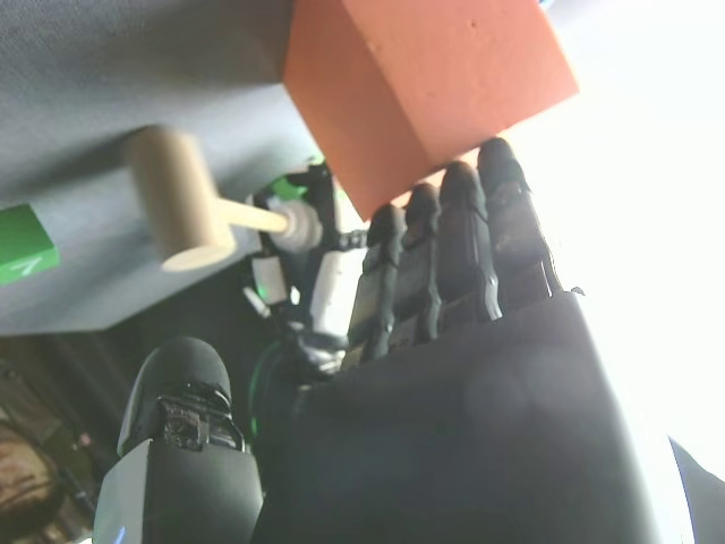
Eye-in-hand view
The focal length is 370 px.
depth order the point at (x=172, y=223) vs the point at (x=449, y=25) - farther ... The point at (x=172, y=223)
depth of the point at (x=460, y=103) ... 15.7 cm
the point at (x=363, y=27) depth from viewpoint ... 14.5 cm
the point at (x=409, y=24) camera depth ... 15.2 cm
